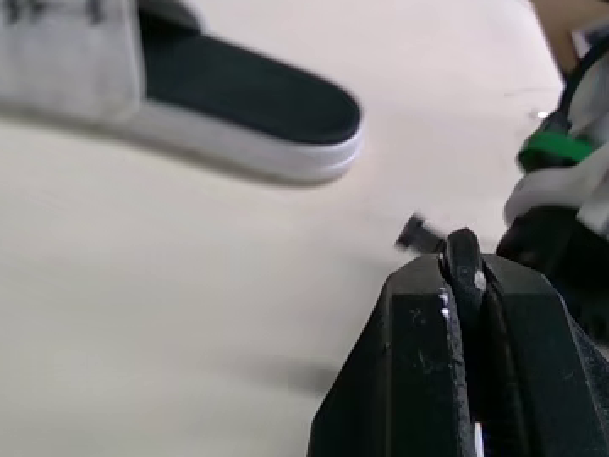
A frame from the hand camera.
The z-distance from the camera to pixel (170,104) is 345 millimetres.
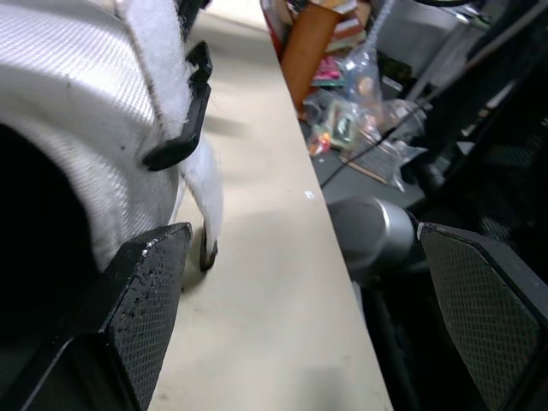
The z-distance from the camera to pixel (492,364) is 68 millimetres.
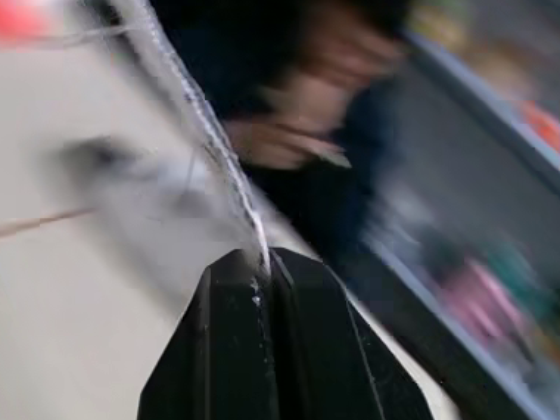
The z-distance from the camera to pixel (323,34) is 841 millimetres.
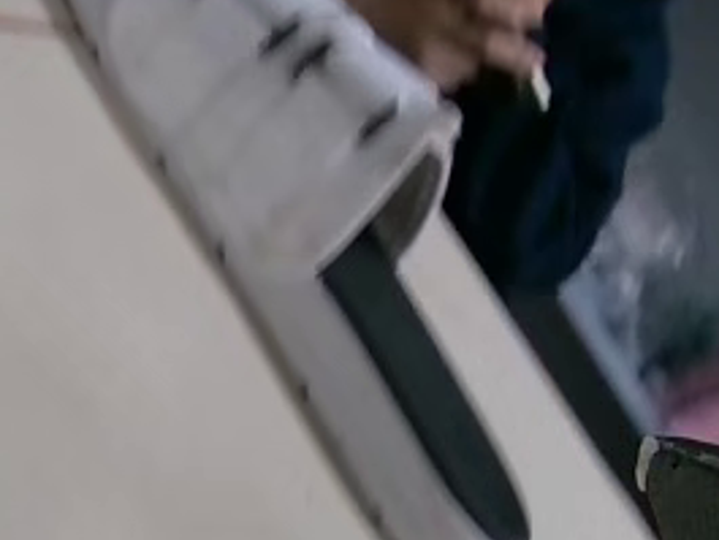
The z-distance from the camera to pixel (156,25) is 319 millimetres.
